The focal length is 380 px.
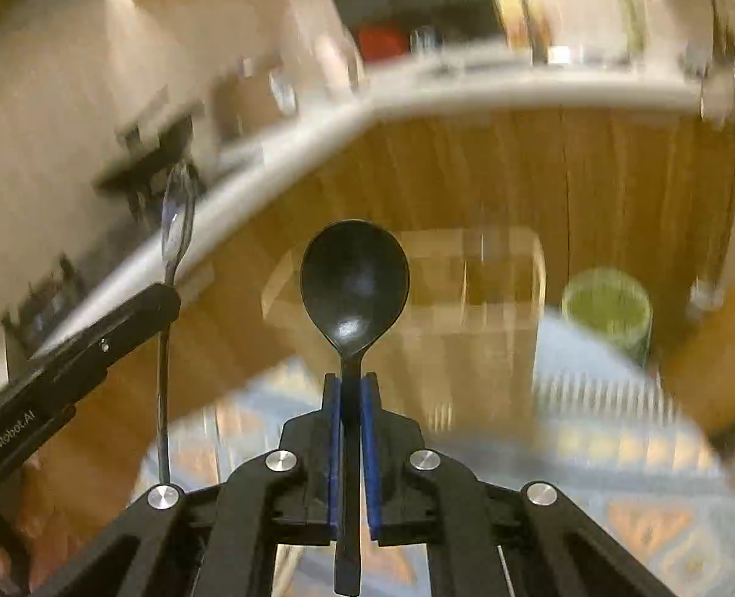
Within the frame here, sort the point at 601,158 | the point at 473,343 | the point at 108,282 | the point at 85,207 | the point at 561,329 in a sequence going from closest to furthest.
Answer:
the point at 473,343 < the point at 561,329 < the point at 108,282 < the point at 601,158 < the point at 85,207

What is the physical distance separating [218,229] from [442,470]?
0.66m

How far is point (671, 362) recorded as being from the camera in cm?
80.3

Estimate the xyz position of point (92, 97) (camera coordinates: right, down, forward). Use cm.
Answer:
(-81.9, -60.8, 79.0)

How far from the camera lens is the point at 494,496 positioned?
0.07 meters

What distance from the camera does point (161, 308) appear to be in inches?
5.52

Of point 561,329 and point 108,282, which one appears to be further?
point 108,282

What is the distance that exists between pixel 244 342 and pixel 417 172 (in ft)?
2.34

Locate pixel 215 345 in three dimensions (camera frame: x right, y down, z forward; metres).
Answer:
(-0.295, 0.091, 0.687)

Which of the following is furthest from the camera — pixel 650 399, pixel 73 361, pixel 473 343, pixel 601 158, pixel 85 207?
pixel 85 207

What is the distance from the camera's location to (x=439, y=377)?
0.25m

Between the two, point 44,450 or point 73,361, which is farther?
point 44,450

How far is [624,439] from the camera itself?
0.24 metres

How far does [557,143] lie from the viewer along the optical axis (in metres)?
0.81

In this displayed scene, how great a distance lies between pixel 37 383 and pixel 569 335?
15.66 inches

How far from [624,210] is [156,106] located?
1.27m

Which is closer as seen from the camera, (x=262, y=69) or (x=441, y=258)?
(x=441, y=258)

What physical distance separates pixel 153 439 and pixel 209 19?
54.89 inches

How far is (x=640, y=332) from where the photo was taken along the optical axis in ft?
2.64

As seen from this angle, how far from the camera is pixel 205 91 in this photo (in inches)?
43.61

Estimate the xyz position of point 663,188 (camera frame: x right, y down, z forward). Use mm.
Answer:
(759, -278, 711)

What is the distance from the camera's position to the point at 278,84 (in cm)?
104.5

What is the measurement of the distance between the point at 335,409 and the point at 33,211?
113.7cm
